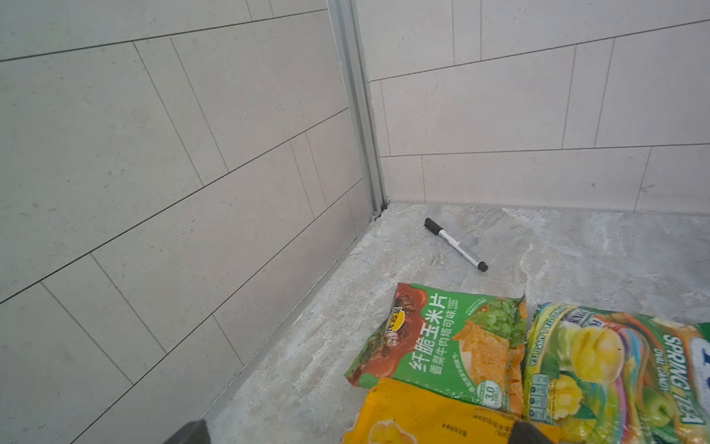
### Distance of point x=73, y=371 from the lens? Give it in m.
0.256

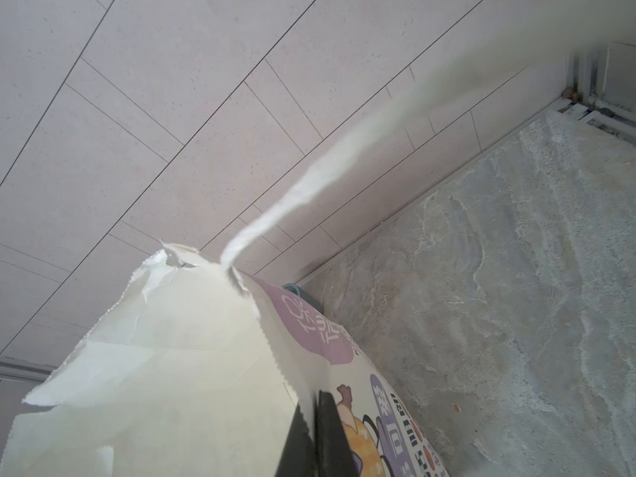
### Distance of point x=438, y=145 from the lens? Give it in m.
0.481

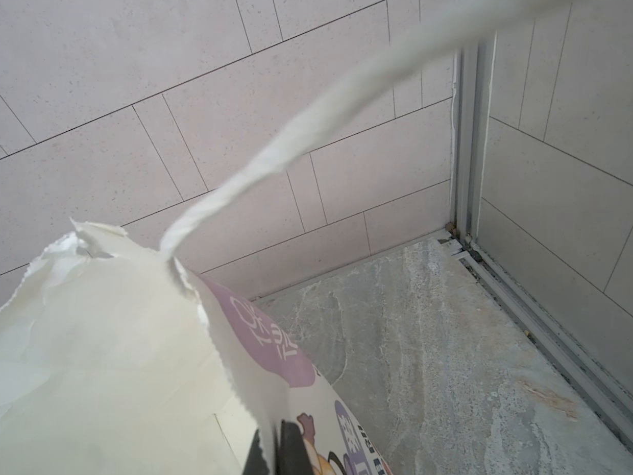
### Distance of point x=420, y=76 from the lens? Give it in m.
0.462

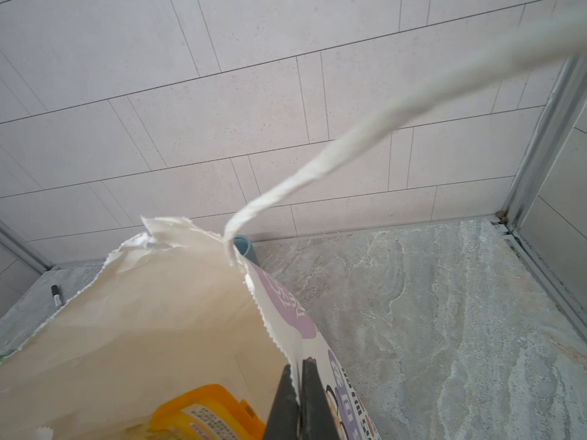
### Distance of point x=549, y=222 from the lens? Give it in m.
0.443

